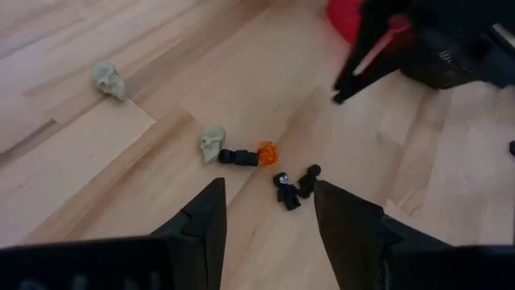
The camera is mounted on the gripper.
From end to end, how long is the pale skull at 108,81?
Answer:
30 mm
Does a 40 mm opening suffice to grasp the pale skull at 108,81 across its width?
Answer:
yes
